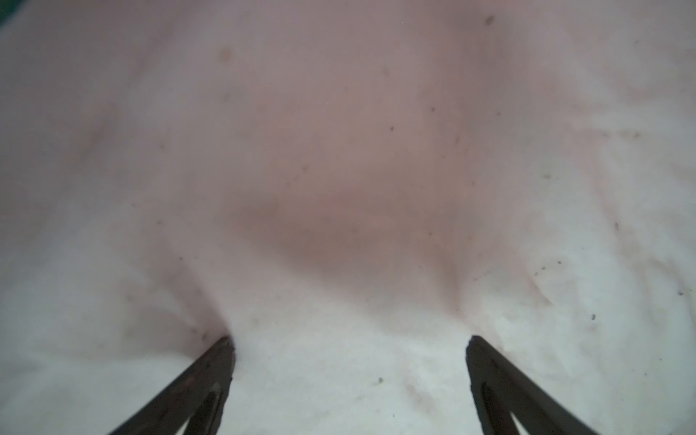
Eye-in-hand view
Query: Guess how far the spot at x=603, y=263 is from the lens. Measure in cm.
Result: Approximately 12.1 cm
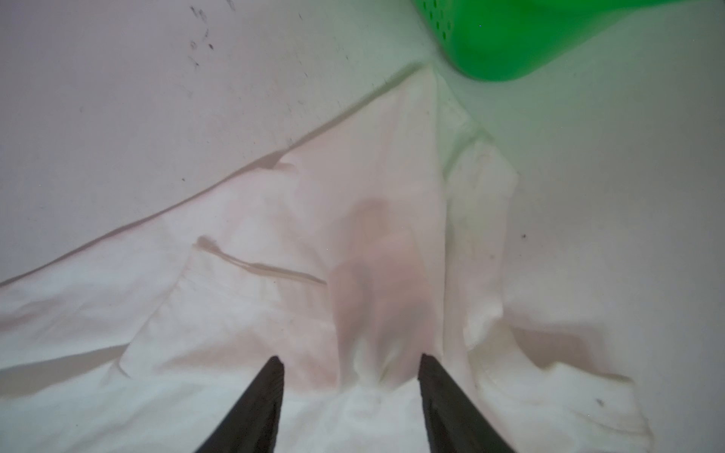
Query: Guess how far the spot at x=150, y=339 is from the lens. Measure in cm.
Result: Approximately 17.2 cm
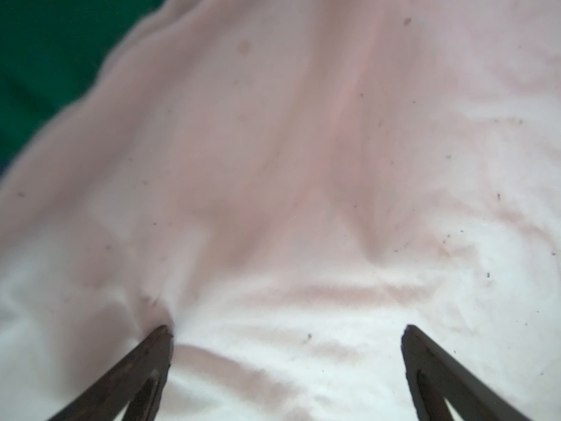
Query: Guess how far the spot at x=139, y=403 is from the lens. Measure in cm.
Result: Approximately 8.2 cm
